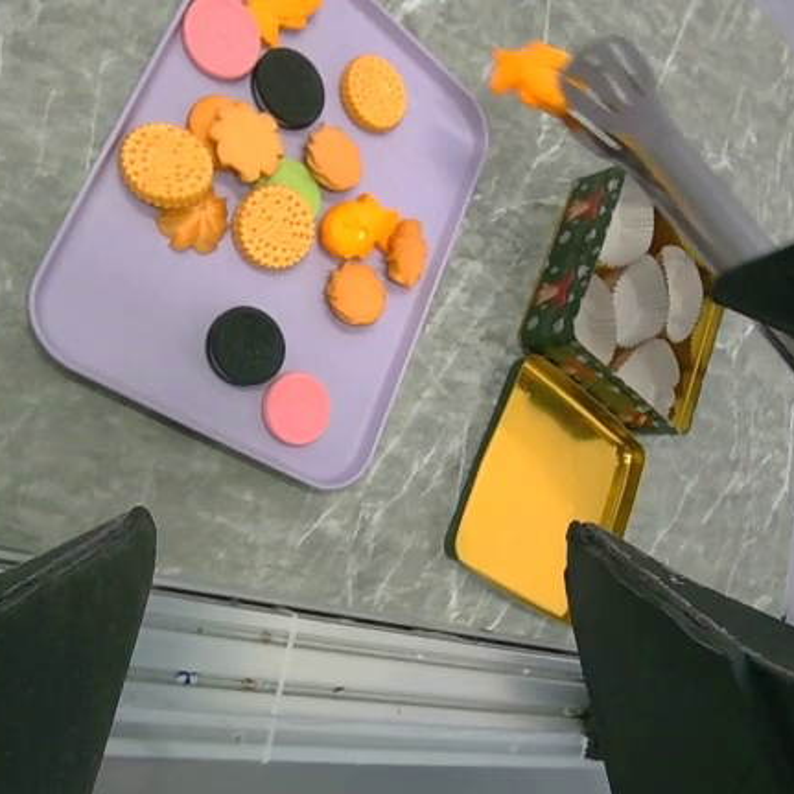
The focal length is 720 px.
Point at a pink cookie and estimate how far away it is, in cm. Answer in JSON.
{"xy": [223, 41], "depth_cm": 41.0}
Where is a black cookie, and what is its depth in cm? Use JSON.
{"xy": [288, 83], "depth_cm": 42.8}
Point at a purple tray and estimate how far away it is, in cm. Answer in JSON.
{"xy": [124, 304], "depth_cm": 38.8}
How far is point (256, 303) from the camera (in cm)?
43.2
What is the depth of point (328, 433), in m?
0.46
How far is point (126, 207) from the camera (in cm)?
38.7
